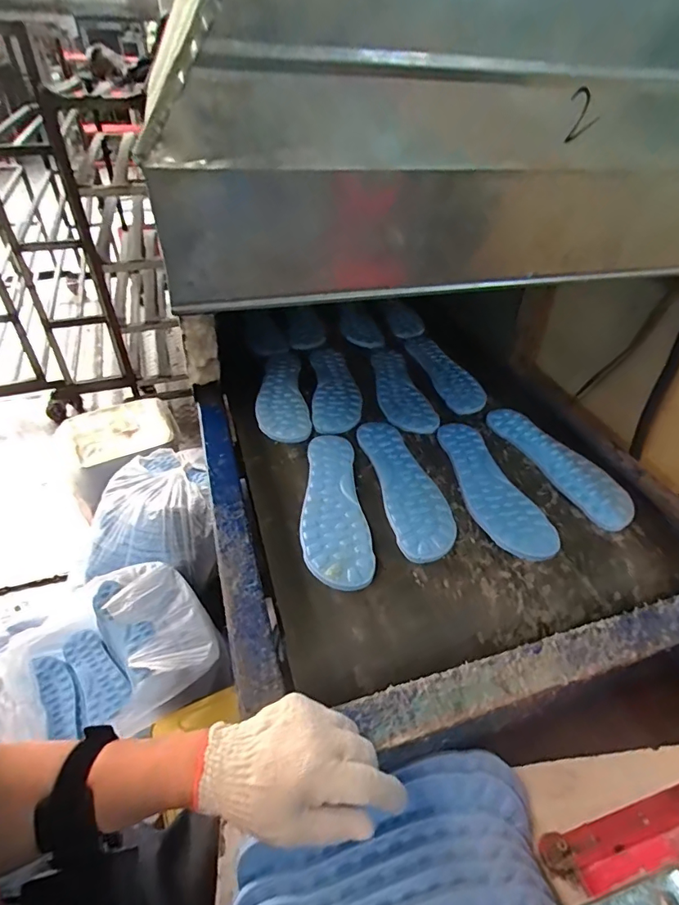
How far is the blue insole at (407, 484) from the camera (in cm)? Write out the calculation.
Endpoints: (382, 422), (436, 561)
True size ≈ 20.2 cm
Size in the image = √((436 - 382)² + (561 - 422)²) = 149 px
Focal length ≈ 460 px
Depth = focal length · true size / size in the image = 460 · 20.2 / 149 = 62.4 cm
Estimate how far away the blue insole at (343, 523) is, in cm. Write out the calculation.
Endpoints: (314, 437), (347, 591)
True size ≈ 20.3 cm
Size in the image = √((347 - 314)² + (591 - 437)²) = 157 px
Depth = focal length · true size / size in the image = 460 · 20.3 / 157 = 59.5 cm
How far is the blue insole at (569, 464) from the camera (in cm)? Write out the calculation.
Endpoints: (500, 409), (629, 526)
True size ≈ 25.1 cm
Size in the image = √((629 - 500)² + (526 - 409)²) = 174 px
Depth = focal length · true size / size in the image = 460 · 25.1 / 174 = 66.4 cm
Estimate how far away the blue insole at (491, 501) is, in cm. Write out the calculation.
Endpoints: (438, 429), (544, 561)
True size ≈ 22.9 cm
Size in the image = √((544 - 438)² + (561 - 429)²) = 169 px
Depth = focal length · true size / size in the image = 460 · 22.9 / 169 = 62.3 cm
